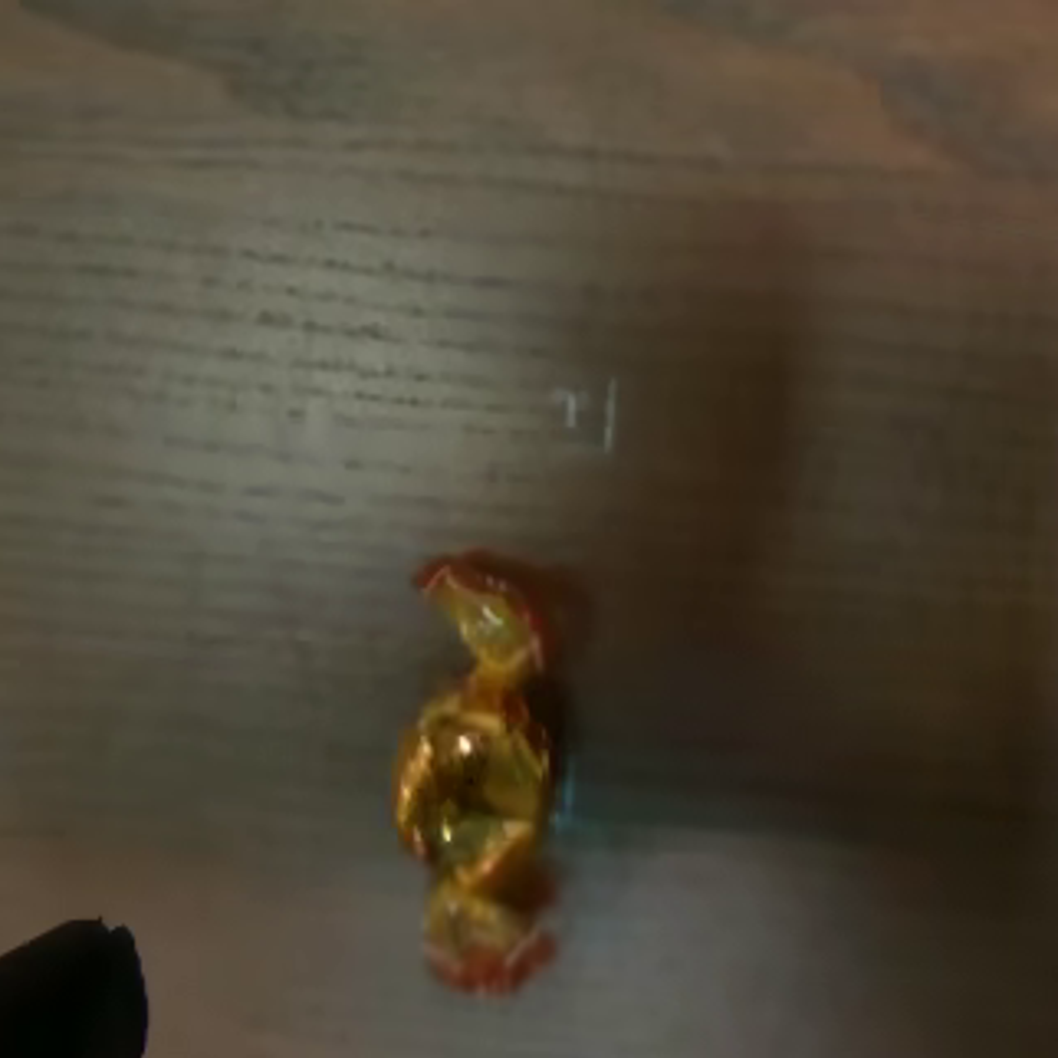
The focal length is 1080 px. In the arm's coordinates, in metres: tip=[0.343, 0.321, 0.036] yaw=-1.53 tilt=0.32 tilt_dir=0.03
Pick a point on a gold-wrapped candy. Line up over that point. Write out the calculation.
Gold-wrapped candy: pixel (474, 783)
Spot straight below the gripper: (659, 771)
Gap right in the picture ≈ -0.022 m
Gap up in the picture ≈ 0.002 m
Picture right, in the arm's axes = (cos(yaw), sin(yaw)) = (cos(-1.53), sin(-1.53)) = (0.041, -0.999)
Picture up, in the arm's axes = (-sin(yaw), cos(yaw)) = (0.999, 0.041)
Move = gap right × picture right + gap up × picture up = -0.022 × (0.041, -0.999) + 0.002 × (0.999, 0.041) = (0.001, 0.022) m
Target = tip + move = (0.343, 0.321) + (0.001, 0.022) = (0.344, 0.343) m
Length of the move = √(0.001² + 0.022²) = 0.022 m
Lined up before moving (within 0.02 m)? 0.022 ≥ 0.02, so no
